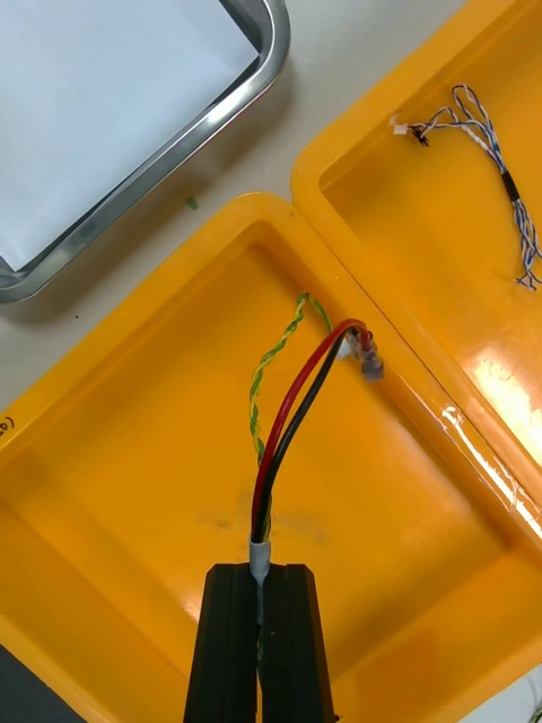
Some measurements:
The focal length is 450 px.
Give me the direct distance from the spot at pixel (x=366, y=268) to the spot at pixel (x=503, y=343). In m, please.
0.139 m

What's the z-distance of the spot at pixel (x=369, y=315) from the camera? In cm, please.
24.2 cm

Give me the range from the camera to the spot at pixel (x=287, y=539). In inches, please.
13.1 in

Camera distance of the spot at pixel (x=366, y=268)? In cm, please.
23.9 cm

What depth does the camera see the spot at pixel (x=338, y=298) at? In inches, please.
9.5 in

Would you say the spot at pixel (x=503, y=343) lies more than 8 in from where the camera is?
yes

